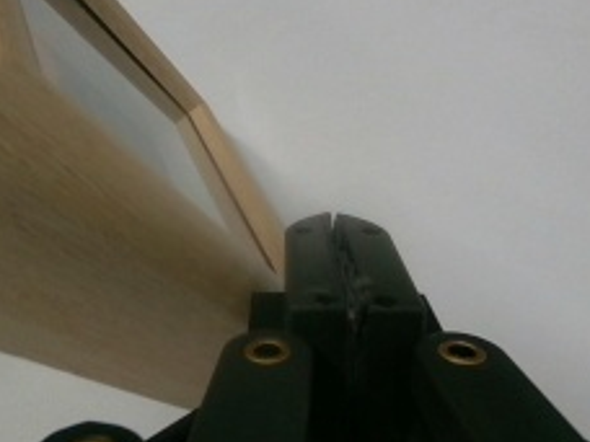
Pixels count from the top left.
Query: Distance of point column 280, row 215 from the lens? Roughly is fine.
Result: 191 mm.
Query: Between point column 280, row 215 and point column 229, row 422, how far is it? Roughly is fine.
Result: 134 mm.
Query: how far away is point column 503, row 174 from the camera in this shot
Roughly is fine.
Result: 197 mm.
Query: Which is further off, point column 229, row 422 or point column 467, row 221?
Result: Point column 467, row 221.
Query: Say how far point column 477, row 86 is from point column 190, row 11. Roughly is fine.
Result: 143 mm.
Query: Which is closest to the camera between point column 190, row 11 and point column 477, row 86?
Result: Point column 477, row 86.
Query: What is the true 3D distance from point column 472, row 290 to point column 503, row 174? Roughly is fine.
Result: 51 mm.
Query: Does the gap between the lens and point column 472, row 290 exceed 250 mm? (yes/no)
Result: No.
